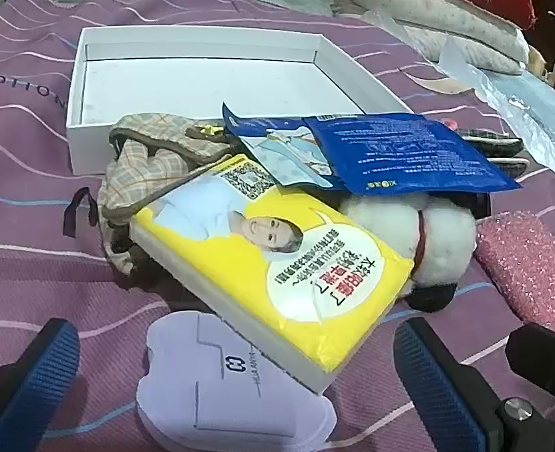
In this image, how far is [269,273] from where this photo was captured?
0.144 meters

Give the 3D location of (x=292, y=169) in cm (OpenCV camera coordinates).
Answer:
(0.7, -2.6, 18.6)

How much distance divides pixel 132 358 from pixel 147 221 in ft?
0.177

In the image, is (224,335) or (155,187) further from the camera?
(155,187)

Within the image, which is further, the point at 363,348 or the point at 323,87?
the point at 323,87

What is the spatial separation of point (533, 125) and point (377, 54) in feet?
1.093

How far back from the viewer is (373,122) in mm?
249

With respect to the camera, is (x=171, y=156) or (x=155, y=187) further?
(x=171, y=156)

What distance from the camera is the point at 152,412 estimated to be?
10.8 centimetres

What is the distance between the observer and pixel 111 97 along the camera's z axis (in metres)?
0.318

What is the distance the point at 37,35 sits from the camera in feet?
1.141

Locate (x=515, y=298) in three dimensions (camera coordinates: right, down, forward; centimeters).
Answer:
(14.4, 4.4, 21.6)

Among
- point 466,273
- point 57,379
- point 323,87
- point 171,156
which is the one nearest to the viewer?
point 57,379

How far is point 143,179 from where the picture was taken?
17.8 centimetres

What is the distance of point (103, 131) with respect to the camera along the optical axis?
227 mm

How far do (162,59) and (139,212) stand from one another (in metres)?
0.293

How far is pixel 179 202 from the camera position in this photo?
16.3 centimetres

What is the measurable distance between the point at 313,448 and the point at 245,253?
73 millimetres

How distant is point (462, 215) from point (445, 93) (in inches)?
11.55

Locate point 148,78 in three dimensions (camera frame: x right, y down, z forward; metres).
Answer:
(-0.119, -0.138, 0.355)

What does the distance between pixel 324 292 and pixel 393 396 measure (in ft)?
0.190

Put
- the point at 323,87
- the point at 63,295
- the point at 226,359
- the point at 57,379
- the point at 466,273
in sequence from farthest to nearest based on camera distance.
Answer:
the point at 323,87 > the point at 466,273 > the point at 63,295 > the point at 226,359 > the point at 57,379

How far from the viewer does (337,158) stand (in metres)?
0.208
